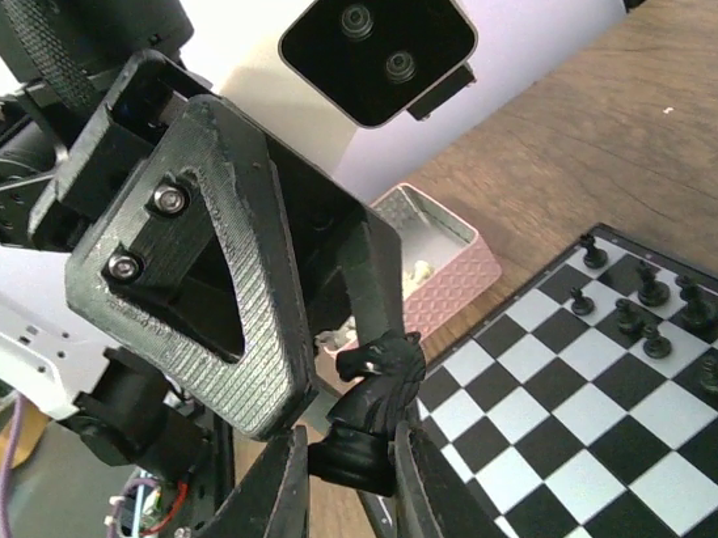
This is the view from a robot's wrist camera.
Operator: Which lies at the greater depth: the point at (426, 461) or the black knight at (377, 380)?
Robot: the black knight at (377, 380)
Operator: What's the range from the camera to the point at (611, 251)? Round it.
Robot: 40 cm
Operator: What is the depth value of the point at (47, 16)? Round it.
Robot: 17 cm
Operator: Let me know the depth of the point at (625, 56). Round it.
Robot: 60 cm
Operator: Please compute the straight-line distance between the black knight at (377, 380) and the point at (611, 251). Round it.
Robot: 35 cm
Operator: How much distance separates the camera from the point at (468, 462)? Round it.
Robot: 34 cm
